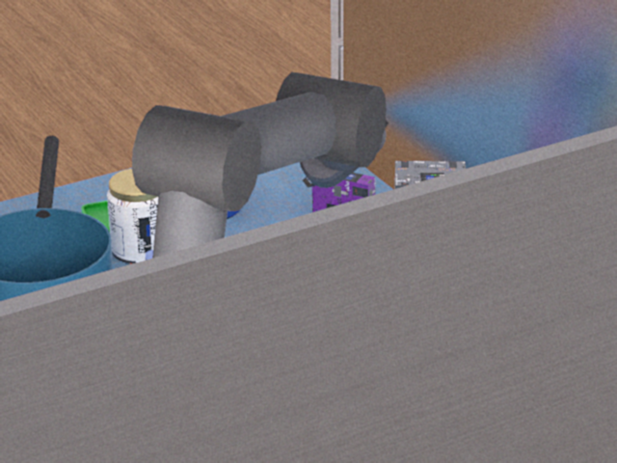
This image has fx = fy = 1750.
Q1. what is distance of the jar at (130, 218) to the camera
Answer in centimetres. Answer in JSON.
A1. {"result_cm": 246}

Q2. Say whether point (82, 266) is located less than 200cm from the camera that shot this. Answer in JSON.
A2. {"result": false}

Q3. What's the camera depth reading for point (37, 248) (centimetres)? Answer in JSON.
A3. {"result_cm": 245}

